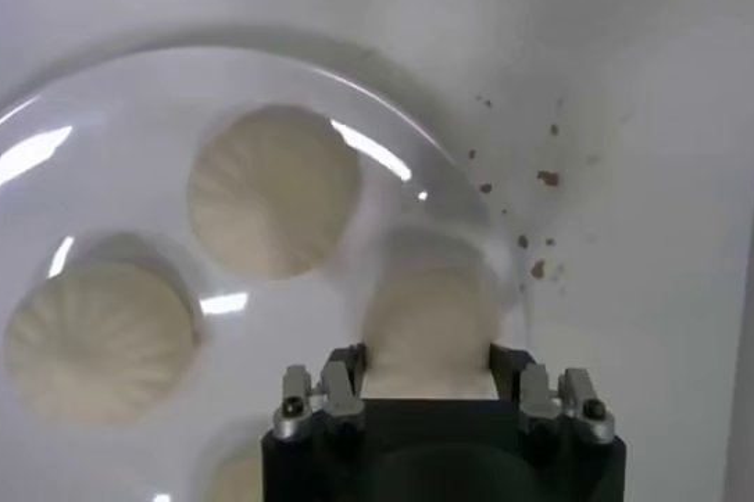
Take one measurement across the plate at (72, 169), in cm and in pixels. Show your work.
Real size: about 21.7 cm
Edge pixels: (242, 50), (242, 440)
Apparent size = 440 - 50 = 390 px
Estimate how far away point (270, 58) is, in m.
0.233
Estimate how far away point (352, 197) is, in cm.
25.8
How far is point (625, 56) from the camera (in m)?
0.291
